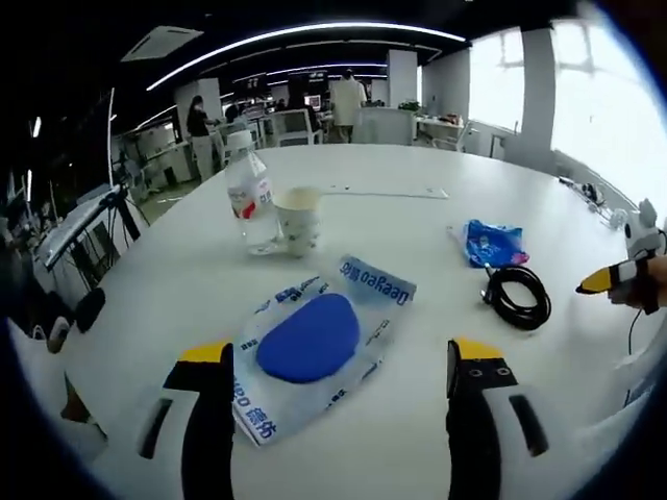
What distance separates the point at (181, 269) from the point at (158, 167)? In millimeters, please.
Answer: 4646 millimeters
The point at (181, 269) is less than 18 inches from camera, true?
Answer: Yes
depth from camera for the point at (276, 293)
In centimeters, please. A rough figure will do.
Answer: 26 centimeters
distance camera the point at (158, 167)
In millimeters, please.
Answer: 3043 millimeters
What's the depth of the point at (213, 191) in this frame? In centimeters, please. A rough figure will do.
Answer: 56 centimeters
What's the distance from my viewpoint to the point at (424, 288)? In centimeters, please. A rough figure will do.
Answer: 25 centimeters
